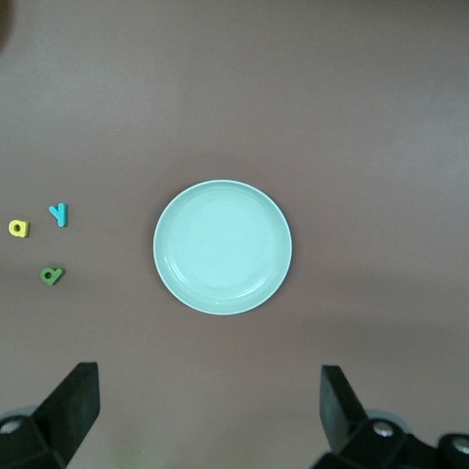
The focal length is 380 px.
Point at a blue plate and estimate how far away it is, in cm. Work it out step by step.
Position in the image: (223, 239)
Opposite edges: (153, 247), (291, 247)
Span in pixels = 291 - 153 = 138 px
Real span ≈ 19.8 cm
Depth = focal length * real span / span in pixels = 380 * 19.8 / 138 = 54.5 cm
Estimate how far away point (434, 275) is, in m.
0.57
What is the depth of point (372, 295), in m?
0.58
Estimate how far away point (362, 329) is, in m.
0.59
